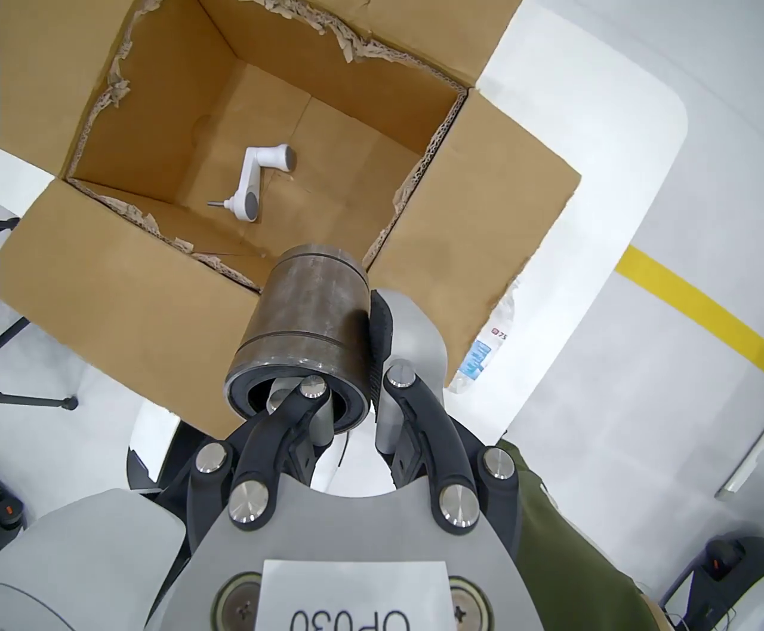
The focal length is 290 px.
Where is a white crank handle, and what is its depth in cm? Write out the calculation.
Position in the image: (253, 179)
Opposite edges: (231, 211), (280, 144)
Apparent span = √((280 - 231)² + (211 - 144)²) = 83 px
Actual span ≈ 10.6 cm
Distance from the camera = focal length × actual span / apparent span = 290 × 10.6 / 83 = 37.0 cm
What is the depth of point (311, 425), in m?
0.09
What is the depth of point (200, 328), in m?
0.26
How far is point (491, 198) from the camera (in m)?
0.22
